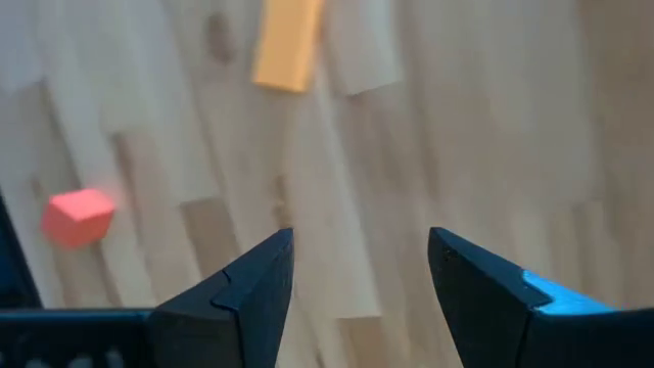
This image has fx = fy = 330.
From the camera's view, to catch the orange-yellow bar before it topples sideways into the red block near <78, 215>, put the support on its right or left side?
left
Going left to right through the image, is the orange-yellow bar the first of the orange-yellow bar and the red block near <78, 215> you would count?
no
